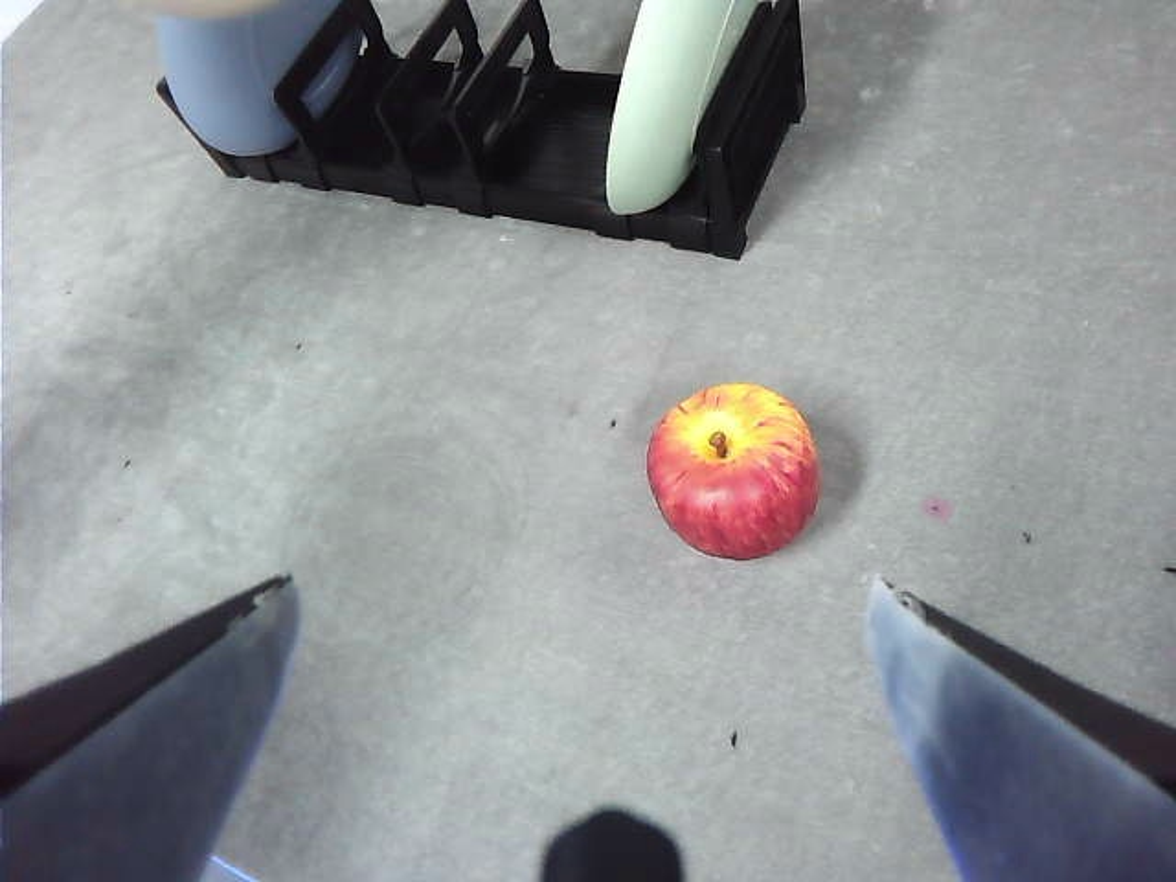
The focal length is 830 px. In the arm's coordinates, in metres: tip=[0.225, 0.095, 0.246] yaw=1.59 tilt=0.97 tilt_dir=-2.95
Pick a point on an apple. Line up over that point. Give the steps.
Apple: pixel (732, 467)
Going straight down, the gripper lands at: (735, 821)
Offset right in the picture: about 0.015 m
Offset up in the picture: about 0.118 m
Picture right, in the arm's axes = (cos(yaw), sin(yaw)) = (cos(1.59), sin(1.59)) = (-0.019, 1.000)
Picture up, in the arm's axes = (-sin(yaw), cos(yaw)) = (-1.000, -0.019)
Move = offset right * picture right + offset up * picture up = 0.015 * (-0.019, 1.000) + 0.118 * (-1.000, -0.019) = (-0.118, 0.013) m
Goal = tip + move = (0.225, 0.095) + (-0.118, 0.013) = (0.107, 0.108) m
Distance to move = sqrt((-0.118)^2 + 0.013^2) = 0.119 m
Lined up before the move (within 0.02 m)? 0.119 >= 0.02, so no
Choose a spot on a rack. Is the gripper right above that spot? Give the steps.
Rack: pixel (487, 136)
Going straight down, the gripper lands at: (735, 821)
Offset right in the picture: about -0.117 m
Offset up in the picture: about 0.384 m
Picture right, in the arm's axes = (cos(yaw), sin(yaw)) = (cos(1.59), sin(1.59)) = (-0.019, 1.000)
Picture up, in the arm's axes = (-sin(yaw), cos(yaw)) = (-1.000, -0.019)
Move = offset right * picture right + offset up * picture up = -0.117 * (-0.019, 1.000) + 0.384 * (-1.000, -0.019) = (-0.382, -0.124) m
Goal = tip + move = (0.225, 0.095) + (-0.382, -0.124) = (-0.157, -0.029) m
Distance to move = sqrt((-0.382)^2 + (-0.124)^2) = 0.402 m
Lined up (within 0.02 m)? 0.402 >= 0.02, so no
